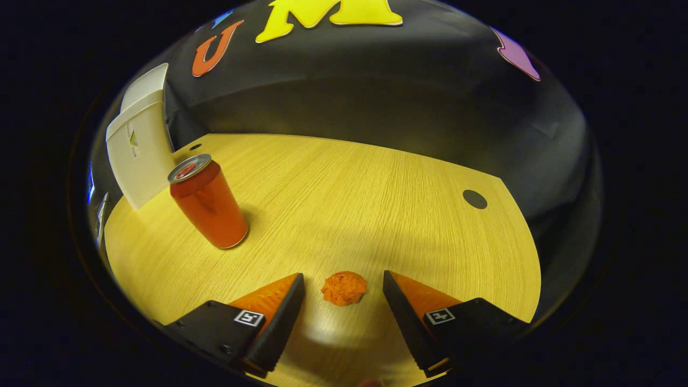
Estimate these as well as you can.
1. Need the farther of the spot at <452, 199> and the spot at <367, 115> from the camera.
The spot at <367, 115>
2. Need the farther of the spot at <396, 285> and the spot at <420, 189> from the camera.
The spot at <420, 189>
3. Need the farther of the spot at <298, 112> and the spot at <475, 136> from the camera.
The spot at <298, 112>
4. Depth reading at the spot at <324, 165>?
323 millimeters
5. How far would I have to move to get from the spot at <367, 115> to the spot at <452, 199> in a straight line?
266 millimeters
